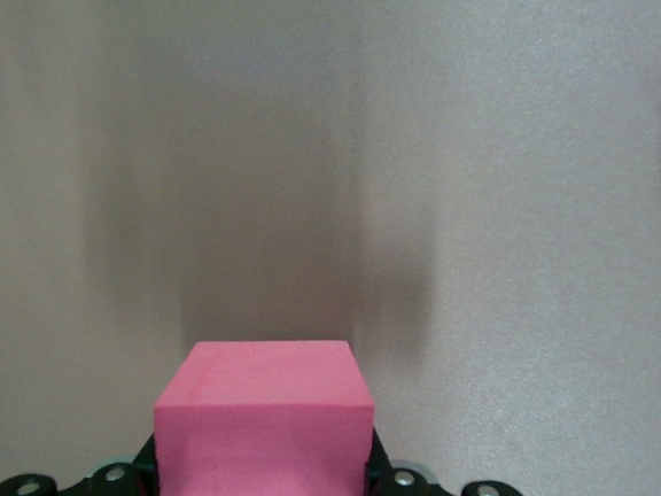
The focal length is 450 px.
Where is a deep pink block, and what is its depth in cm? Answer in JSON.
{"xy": [264, 424], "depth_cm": 11.6}
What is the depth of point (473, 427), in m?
0.171
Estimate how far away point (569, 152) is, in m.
0.151
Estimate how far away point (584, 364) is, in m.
0.159
